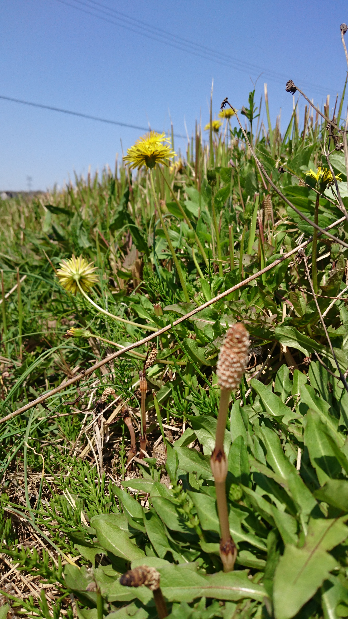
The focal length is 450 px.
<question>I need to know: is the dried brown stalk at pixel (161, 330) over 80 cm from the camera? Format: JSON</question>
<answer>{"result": false}</answer>
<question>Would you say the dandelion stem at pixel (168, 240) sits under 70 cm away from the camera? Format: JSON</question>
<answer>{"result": true}</answer>
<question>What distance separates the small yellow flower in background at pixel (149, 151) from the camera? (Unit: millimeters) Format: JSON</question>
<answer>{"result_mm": 360}</answer>
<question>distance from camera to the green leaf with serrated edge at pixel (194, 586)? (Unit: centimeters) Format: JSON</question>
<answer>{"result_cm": 21.3}</answer>
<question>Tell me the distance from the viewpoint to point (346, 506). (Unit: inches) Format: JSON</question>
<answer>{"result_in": 7.8}</answer>
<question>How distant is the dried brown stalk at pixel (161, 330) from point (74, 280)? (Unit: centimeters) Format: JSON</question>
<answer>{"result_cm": 11.1}</answer>
